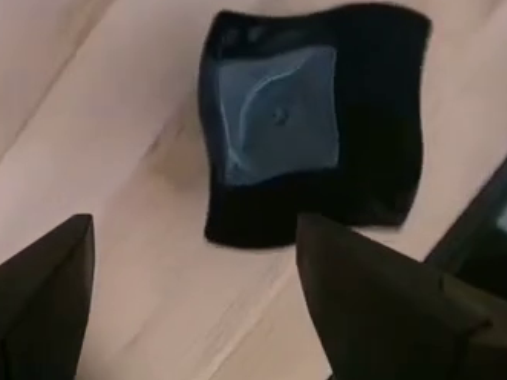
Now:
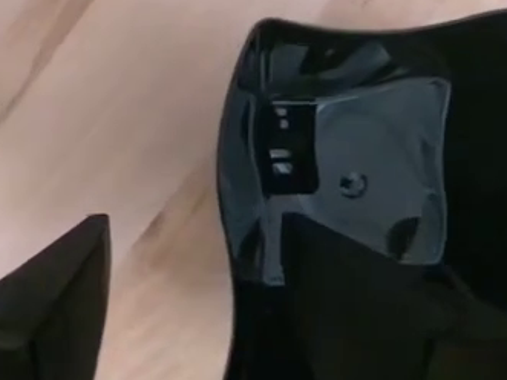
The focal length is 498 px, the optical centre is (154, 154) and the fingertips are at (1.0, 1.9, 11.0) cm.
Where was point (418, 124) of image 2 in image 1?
[318, 77]
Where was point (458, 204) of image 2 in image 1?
[343, 124]
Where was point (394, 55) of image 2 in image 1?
[302, 32]
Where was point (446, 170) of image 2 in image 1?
[336, 105]
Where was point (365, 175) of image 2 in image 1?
[286, 109]
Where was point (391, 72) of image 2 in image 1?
[300, 43]
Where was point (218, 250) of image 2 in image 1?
[200, 160]
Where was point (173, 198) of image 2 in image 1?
[166, 126]
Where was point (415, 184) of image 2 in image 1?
[318, 114]
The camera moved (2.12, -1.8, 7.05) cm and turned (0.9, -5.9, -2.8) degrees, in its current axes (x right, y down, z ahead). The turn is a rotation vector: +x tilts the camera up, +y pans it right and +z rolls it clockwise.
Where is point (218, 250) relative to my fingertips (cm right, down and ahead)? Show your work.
In image 1: (200, 160)
Lens distortion: small
With the camera's turn undone = (200, 160) rotated by (-0.9, 5.9, 2.8) degrees = (252, 172)
Parallax in y = 172 - 250 = -78 px
Pixels from centre = 172 - 154 = 18 px
Depth = (focal length * move down - pixels from centre * move ahead) / parallax = (498 * (-1.8) - 18 * 7.05) / (-78) = (-896.4 - 126.9) / (-78) = -1023.3 / (-78) = 13.1 cm
Right of the camera = (x - centre x) * depth / focal length = (218 - 154) * 13.1 / 498 = 1.7 cm
Down from the camera = (y - centre y) * depth / focal length = (250 - 154) * 13.1 / 498 = 2.5 cm
Offset = (right, down, depth) - fingertips = (1.7, 2.5, 13.1) - (1.0, 1.9, 11.0) = (0.7, 0.6, 2.1) cm
Would the fingertips close on that exact spot? no
